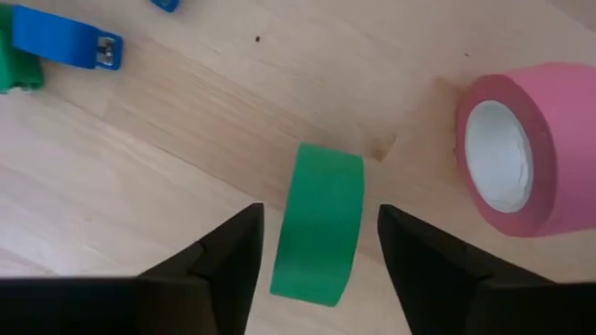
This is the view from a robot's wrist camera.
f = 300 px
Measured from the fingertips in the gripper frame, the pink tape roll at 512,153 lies 2.5 inches right, 1.0 inches up and 0.0 inches forward.
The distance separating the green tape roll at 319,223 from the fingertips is 0.7 inches.
